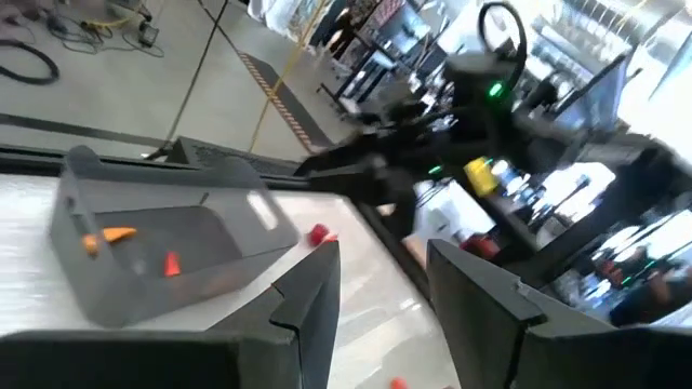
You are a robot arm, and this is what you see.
How far left or right should I steer the arm to line up with the grey bin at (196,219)? (Unit: inches) 7.6 to the left
What's the z-distance of the grey bin from the camera? (Unit: inches) Just the number. 16.5
